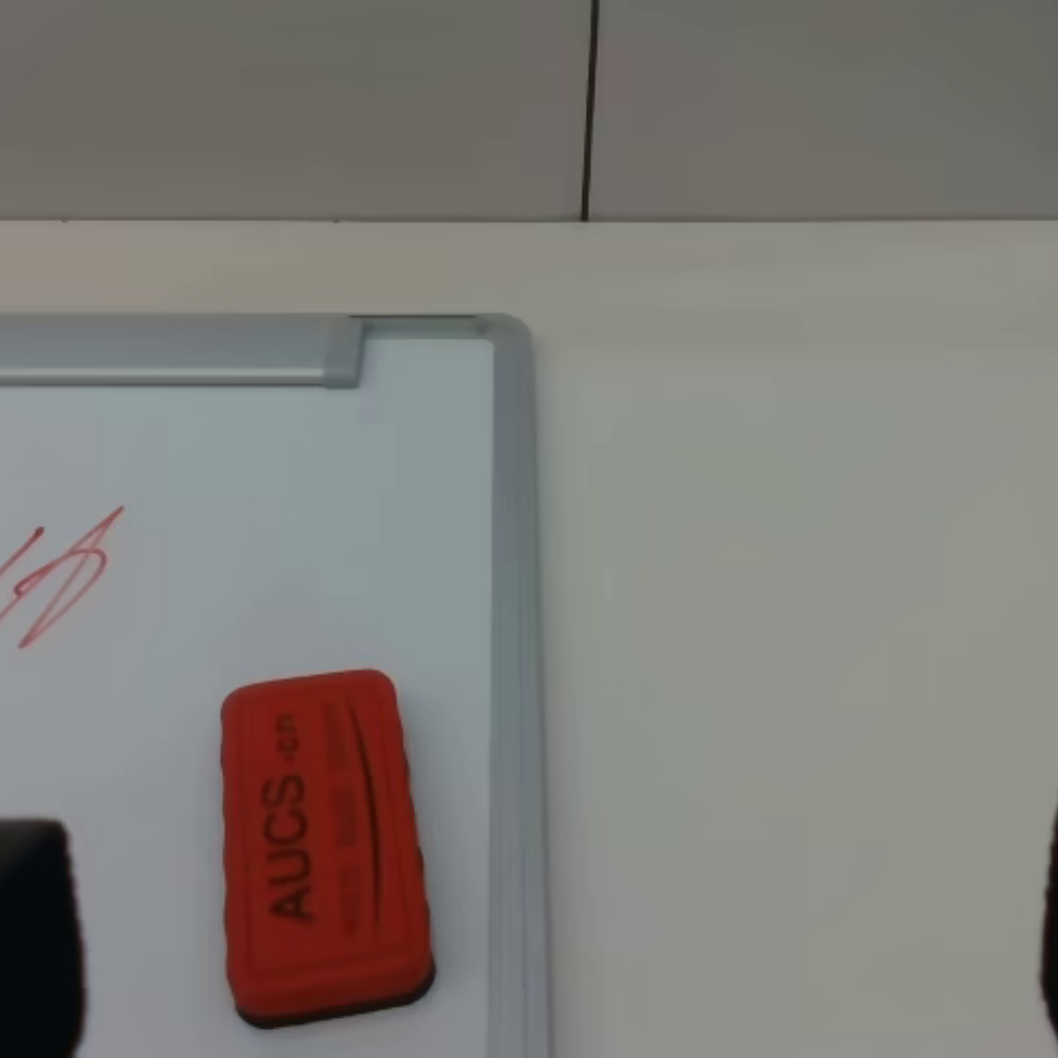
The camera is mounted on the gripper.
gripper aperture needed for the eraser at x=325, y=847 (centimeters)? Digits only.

5.4

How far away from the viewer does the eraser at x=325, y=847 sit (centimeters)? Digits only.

37.9

